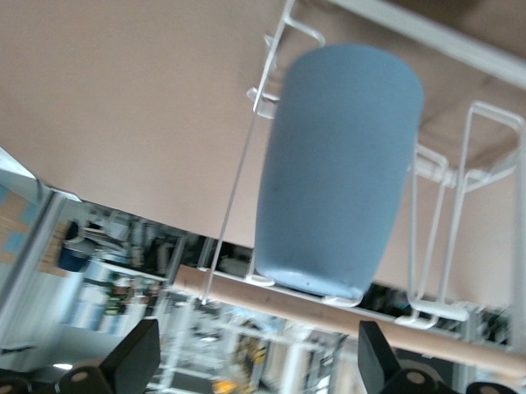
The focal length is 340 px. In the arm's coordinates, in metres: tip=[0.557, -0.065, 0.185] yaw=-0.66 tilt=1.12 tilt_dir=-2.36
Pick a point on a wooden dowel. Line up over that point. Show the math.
Wooden dowel: at (295, 305)
Where the gripper would land: (332, 52)
Offset right in the picture ≈ 0.014 m (measured in the arm's xy plane; from this camera angle, the point appears left of the landing spot)
Offset up in the picture ≈ -0.020 m
Picture right, in the arm's axes = (cos(yaw), sin(yaw)) = (cos(-0.66), sin(-0.66)) = (0.790, -0.613)
Picture up, in the arm's axes = (-sin(yaw), cos(yaw)) = (0.613, 0.790)
Move = offset right × picture right + offset up × picture up = 0.014 × (0.790, -0.613) + (-0.020) × (0.613, 0.790) = (-0.001, -0.024) m
Target = tip + move = (0.557, -0.065) + (-0.001, -0.024) = (0.556, -0.089) m
Distance to move = √((-0.001)² + (-0.024)²) = 0.024 m
Lined up to begin with (within 0.02 m)? 0.024 ≥ 0.02, so no
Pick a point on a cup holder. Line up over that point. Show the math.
Cup holder: at (522, 227)
Where the gripper would land: (332, 52)
Offset right in the picture ≈ 0.152 m
Offset up in the picture ≈ -0.041 m
Picture right, in the arm's axes = (cos(yaw), sin(yaw)) = (cos(-0.66), sin(-0.66)) = (0.790, -0.613)
Picture up, in the arm's axes = (-sin(yaw), cos(yaw)) = (0.613, 0.790)
Move = offset right × picture right + offset up × picture up = 0.152 × (0.790, -0.613) + (-0.041) × (0.613, 0.790) = (0.095, -0.126) m
Target = tip + move = (0.557, -0.065) + (0.095, -0.126) = (0.652, -0.191) m
Distance to move = √(0.095² + (-0.126)²) = 0.158 m
Lined up to begin with (within 0.02 m)? 0.158 ≥ 0.02, so no
